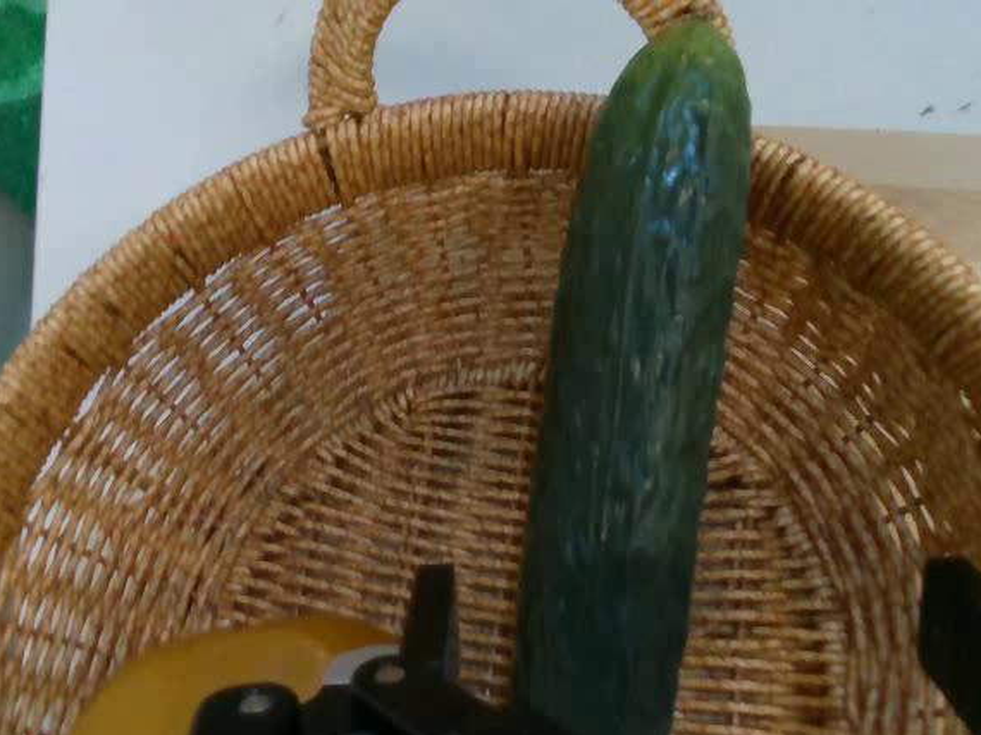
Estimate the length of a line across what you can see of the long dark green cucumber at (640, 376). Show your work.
True span ≈ 3.8 cm
Endpoints: (548, 364), (720, 388)
Span in pixels = √((720 - 548)² + (388 - 364)²) = 174 px
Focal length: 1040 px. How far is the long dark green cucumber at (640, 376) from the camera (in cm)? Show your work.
Depth = focal length × true span / span in pixels = 1040 × 3.8 / 174 = 22.7 cm
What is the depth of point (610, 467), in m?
0.219
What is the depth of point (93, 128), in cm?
43.2
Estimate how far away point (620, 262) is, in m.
0.221
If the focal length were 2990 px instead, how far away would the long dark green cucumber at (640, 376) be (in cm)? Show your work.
Depth = focal length × true span / span in pixels = 2990 × 3.8 / 174 = 65.3 cm
